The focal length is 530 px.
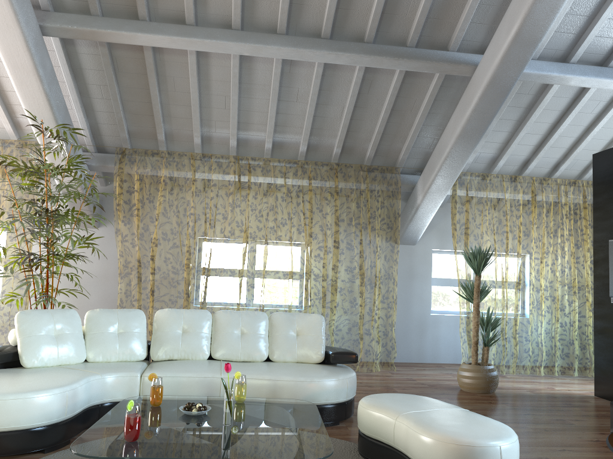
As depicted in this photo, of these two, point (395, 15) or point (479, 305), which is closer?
point (395, 15)

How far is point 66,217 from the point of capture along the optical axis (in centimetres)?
520

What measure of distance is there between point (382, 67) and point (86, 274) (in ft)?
15.1

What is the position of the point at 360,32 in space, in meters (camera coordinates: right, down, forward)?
(0.52, -1.92, 5.15)

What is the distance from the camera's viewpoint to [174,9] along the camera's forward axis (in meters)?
4.90

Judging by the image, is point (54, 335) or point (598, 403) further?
point (598, 403)

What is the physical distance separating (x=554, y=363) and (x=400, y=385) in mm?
8651

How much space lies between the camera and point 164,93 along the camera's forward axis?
19.0 feet

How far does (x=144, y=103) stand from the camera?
5910mm

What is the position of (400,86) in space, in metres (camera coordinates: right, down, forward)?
(1.02, -1.56, 5.76)

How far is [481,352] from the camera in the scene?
39.5 feet

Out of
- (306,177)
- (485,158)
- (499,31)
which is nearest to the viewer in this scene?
(499,31)

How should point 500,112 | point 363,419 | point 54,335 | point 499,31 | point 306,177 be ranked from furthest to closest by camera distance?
point 306,177
point 500,112
point 499,31
point 54,335
point 363,419

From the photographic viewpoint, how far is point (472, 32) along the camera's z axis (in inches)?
204

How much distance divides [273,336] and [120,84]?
126 inches

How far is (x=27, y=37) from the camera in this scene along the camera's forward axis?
4.47 meters

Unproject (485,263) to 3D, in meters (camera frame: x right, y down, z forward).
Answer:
(1.90, 0.36, 5.62)

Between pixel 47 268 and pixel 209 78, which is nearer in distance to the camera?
pixel 47 268

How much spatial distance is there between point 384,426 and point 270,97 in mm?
3830

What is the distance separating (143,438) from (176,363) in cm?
162

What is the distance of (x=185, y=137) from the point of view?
21.0 ft

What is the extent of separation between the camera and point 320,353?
442 centimetres

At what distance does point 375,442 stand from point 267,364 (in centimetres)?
138
